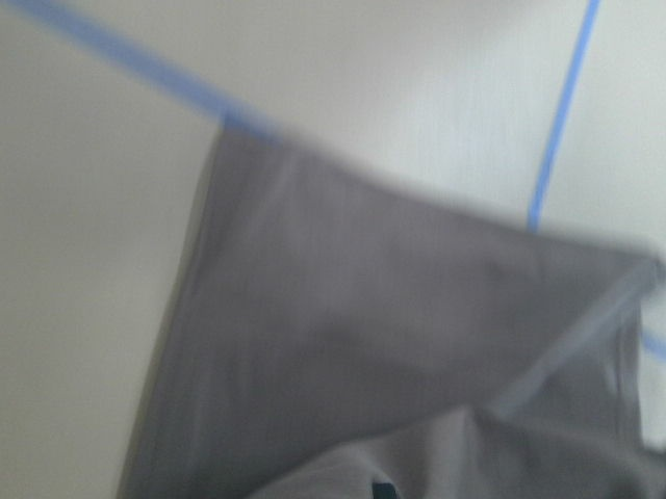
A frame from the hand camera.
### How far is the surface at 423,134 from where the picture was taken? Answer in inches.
about 13.5 in

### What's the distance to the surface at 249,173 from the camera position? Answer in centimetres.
about 30.1 cm

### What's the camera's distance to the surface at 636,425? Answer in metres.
about 0.359 m

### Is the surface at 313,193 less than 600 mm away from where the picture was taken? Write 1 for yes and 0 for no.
1

